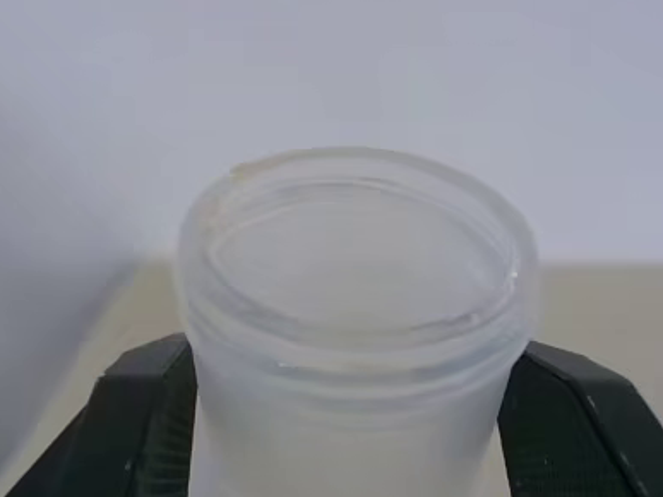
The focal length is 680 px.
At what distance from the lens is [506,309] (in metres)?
0.085

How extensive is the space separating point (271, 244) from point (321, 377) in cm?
2.7

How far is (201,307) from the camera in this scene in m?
0.082

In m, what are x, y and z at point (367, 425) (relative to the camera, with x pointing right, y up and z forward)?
(0.004, -0.021, 0.080)

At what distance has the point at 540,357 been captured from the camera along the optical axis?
0.265ft

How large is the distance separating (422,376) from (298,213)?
3.4 centimetres

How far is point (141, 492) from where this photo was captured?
6.1cm

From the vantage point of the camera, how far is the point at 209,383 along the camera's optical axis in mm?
82

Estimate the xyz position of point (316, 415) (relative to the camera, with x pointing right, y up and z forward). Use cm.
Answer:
(-0.2, -2.0, 7.9)

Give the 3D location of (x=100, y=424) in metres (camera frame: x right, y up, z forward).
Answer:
(-0.024, -0.018, 0.067)

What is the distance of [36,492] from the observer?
0.199 ft

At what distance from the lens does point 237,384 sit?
80mm

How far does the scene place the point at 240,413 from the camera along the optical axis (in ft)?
0.272

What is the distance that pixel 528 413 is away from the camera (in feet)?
0.263
